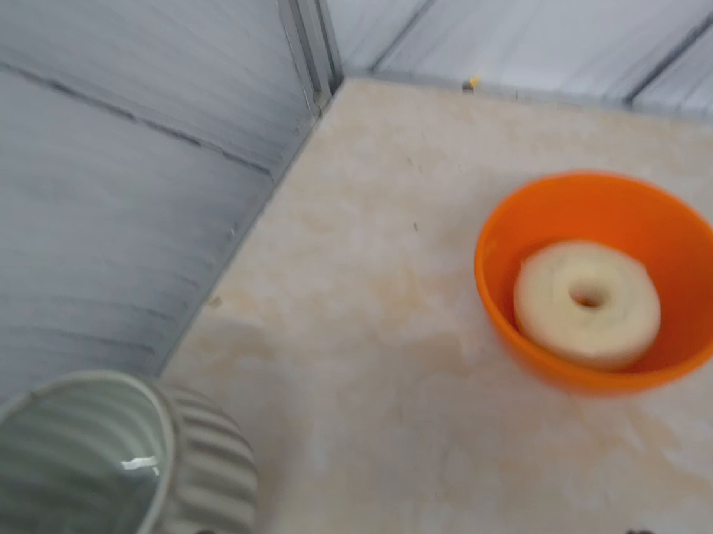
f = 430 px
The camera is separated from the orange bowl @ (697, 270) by 7.0 inches.
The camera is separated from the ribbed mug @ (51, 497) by 7.1 inches.
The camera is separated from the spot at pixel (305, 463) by 8.0 inches.
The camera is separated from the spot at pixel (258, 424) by 8.6 inches.
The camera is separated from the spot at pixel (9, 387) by 9.2 inches.
